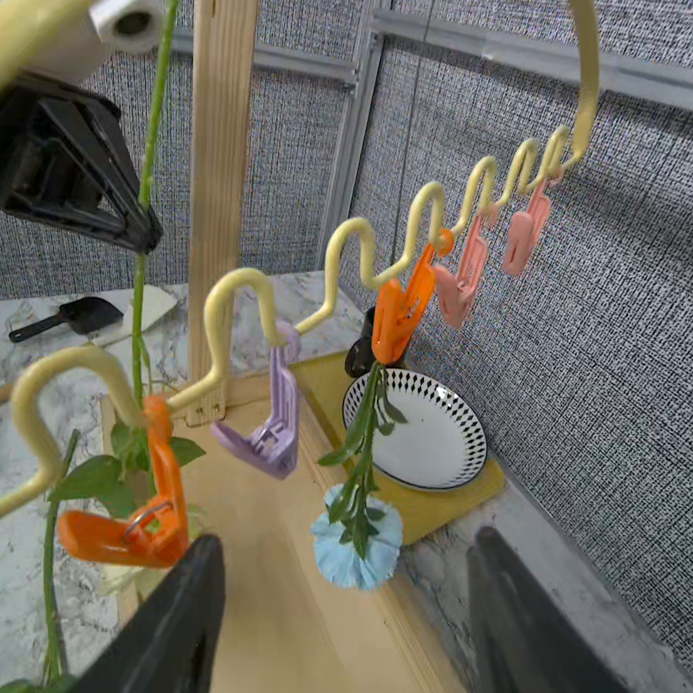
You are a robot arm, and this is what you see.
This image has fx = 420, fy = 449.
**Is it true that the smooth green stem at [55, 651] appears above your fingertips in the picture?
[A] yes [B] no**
B

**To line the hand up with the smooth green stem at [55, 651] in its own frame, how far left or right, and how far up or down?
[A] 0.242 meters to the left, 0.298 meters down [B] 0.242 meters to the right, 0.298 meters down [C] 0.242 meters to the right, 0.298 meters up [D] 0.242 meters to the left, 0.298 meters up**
A

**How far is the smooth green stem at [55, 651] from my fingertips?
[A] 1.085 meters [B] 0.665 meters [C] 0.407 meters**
C

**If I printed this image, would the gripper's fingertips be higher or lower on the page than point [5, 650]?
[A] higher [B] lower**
A

